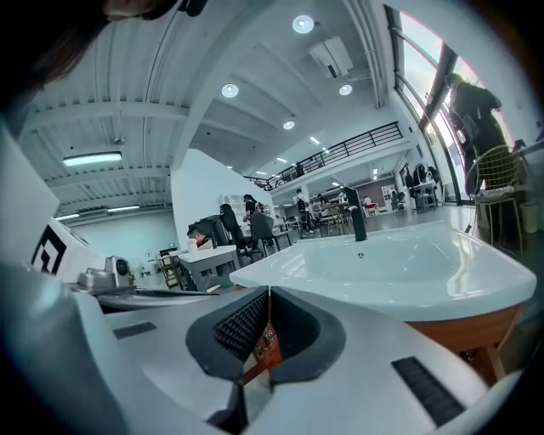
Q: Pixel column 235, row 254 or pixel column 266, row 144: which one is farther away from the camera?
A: Pixel column 266, row 144
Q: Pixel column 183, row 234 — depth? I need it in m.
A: Around 2.48 m
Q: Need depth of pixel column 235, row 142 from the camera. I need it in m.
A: Around 6.59 m
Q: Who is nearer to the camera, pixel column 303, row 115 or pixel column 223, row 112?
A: Pixel column 223, row 112
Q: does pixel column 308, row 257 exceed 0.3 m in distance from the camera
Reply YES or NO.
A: YES
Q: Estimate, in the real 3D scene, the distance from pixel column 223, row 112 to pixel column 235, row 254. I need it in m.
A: Around 6.61 m
